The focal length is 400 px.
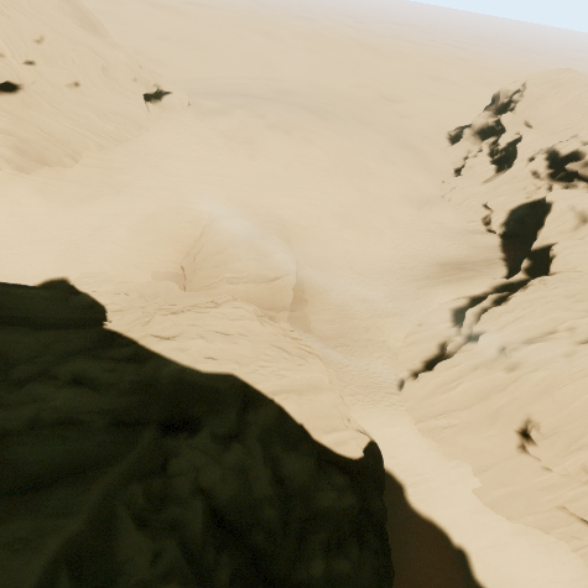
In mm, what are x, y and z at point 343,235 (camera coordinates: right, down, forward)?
(4850, -5874, 40401)

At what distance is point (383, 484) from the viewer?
1735cm

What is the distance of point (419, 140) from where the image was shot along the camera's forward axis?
7455 centimetres

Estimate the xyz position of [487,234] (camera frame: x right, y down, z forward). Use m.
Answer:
(22.25, -6.91, 47.74)

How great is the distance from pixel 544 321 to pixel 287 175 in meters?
27.2

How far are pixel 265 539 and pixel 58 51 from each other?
42789 millimetres

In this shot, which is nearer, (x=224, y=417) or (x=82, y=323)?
(x=224, y=417)

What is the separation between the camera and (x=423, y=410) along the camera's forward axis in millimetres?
26687

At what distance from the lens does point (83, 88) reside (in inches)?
1464

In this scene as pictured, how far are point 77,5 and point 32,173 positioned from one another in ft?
59.5

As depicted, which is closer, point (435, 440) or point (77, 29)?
point (435, 440)

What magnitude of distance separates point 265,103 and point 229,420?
56.7 meters

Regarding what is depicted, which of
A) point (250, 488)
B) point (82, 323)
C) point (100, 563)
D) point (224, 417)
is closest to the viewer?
point (100, 563)

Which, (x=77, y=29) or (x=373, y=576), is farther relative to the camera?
(x=77, y=29)

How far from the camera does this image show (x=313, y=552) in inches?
501

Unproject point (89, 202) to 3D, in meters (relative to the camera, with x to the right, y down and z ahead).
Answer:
(-17.47, -7.81, 32.59)

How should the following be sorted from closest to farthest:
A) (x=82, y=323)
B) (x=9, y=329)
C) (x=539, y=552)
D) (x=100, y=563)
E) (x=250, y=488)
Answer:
(x=100, y=563) → (x=250, y=488) → (x=9, y=329) → (x=82, y=323) → (x=539, y=552)

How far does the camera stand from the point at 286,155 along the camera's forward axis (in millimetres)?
45172

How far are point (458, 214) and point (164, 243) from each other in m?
37.3

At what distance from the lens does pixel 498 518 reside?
79.6ft

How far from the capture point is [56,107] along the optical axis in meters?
34.8

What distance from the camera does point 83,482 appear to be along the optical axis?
10.0 m

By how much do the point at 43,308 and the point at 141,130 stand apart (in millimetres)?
29224
